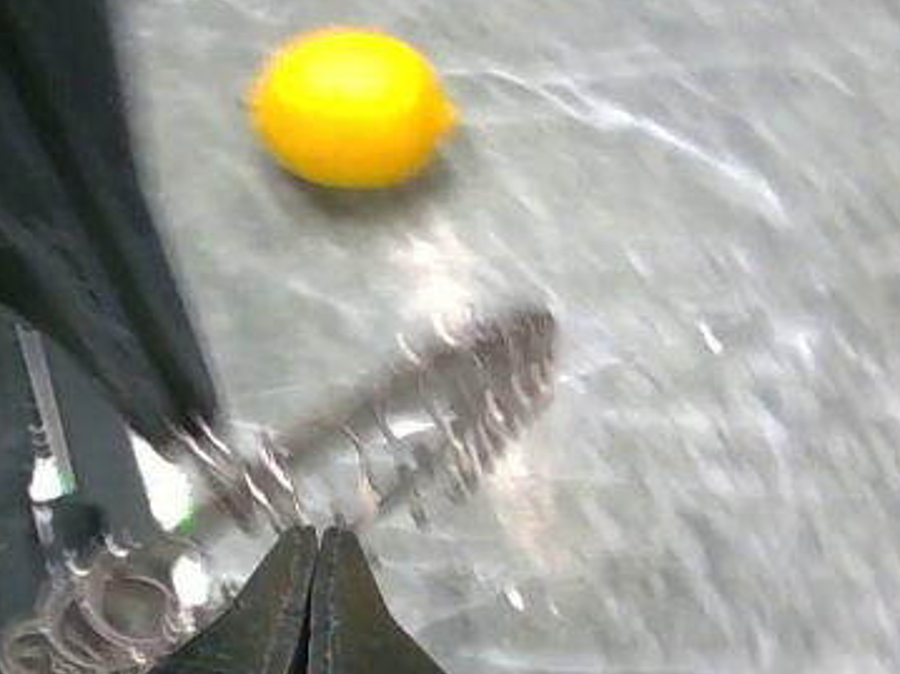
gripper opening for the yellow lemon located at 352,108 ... 3 in
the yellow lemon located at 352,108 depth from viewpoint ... 17 in
